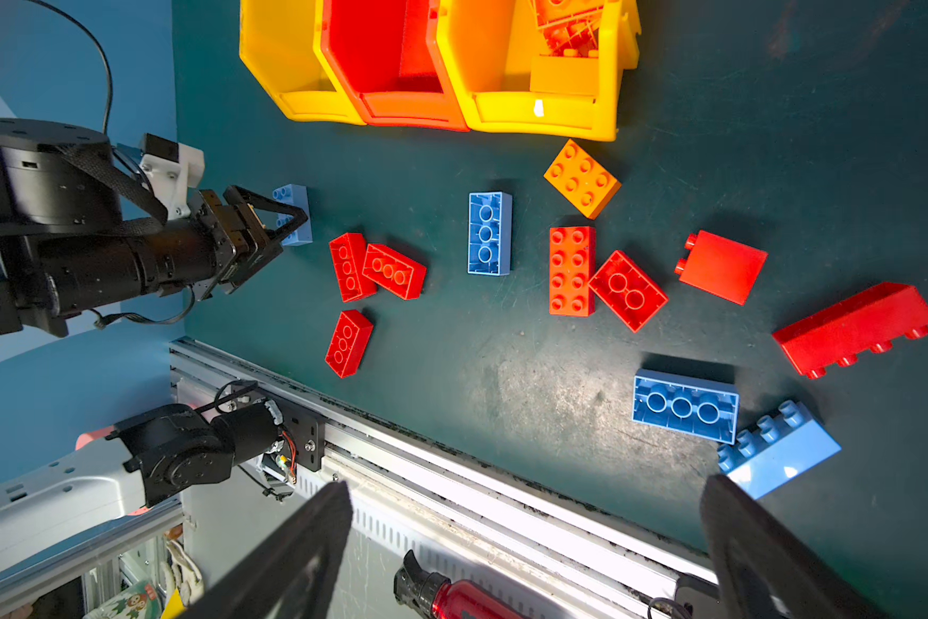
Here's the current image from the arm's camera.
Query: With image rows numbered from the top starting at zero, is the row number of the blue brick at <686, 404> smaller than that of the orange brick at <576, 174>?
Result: no
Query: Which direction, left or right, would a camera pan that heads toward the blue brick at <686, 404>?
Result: right
